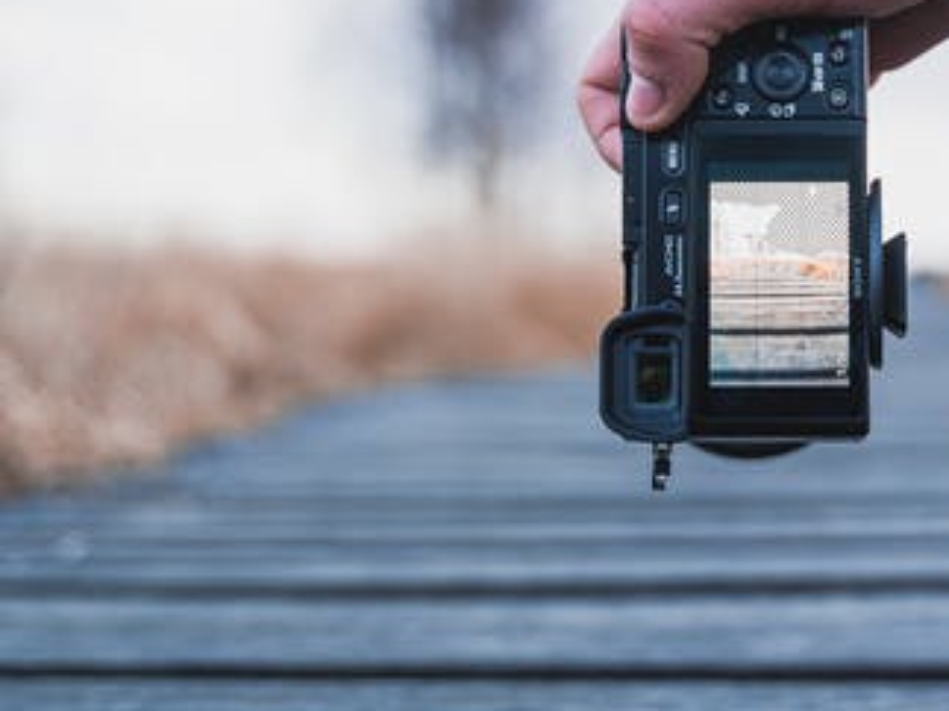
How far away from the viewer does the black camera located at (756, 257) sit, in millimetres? 813 mm
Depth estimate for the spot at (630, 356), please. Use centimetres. 80.9 cm
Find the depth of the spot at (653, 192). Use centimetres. 81.1 cm
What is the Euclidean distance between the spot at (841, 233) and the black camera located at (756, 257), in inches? 0.9 in
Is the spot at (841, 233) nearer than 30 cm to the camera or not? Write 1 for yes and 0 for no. 0
